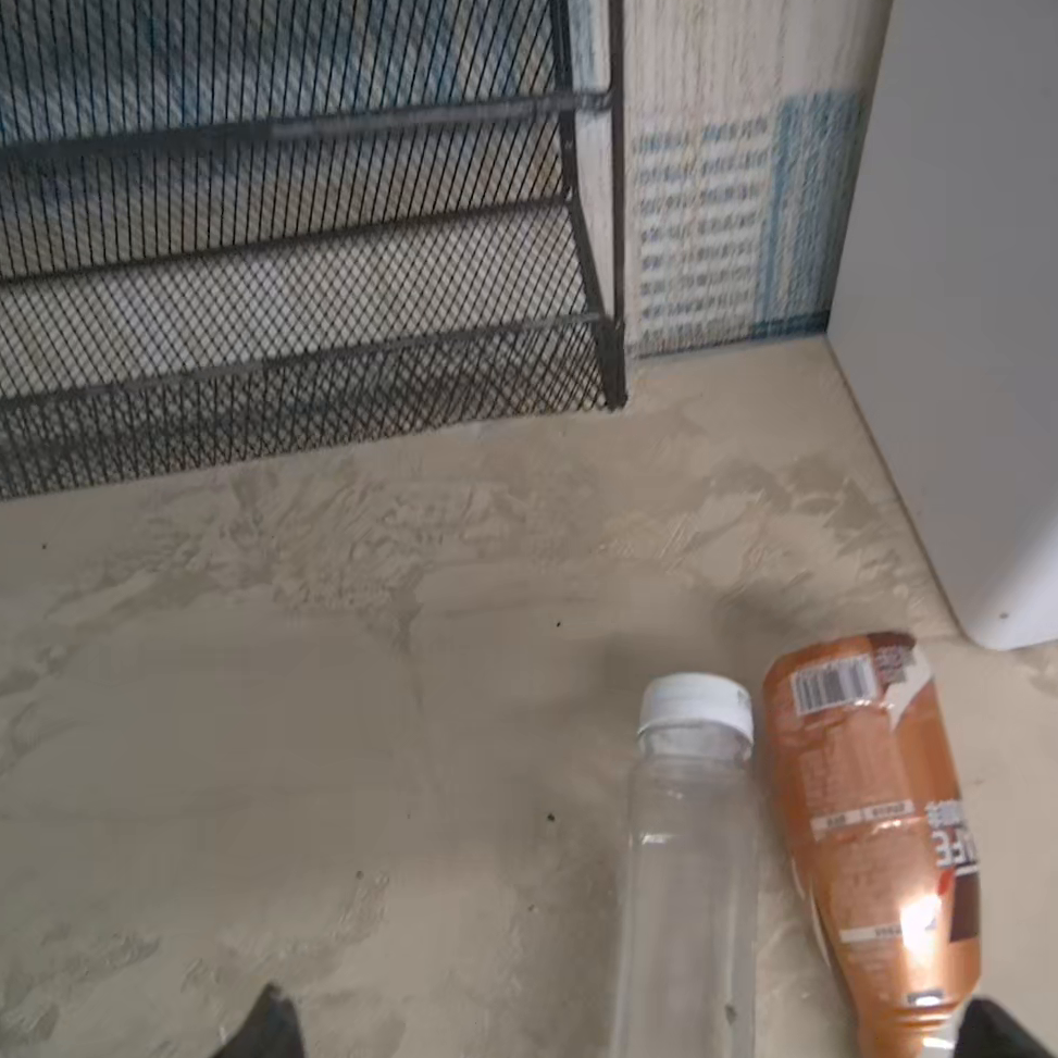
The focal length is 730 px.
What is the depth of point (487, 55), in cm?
29.2
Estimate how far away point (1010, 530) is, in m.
0.264
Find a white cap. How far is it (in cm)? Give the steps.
Position in the image: (685, 697)
Edge pixels: (643, 700), (751, 709)
Apparent size = √((751 - 643)² + (709 - 700)²) = 108 px
Physical size ≈ 3.7 cm
Depth = focal length · physical size / apparent size = 730 · 3.7 / 108 = 25.0 cm
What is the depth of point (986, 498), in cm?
27.3
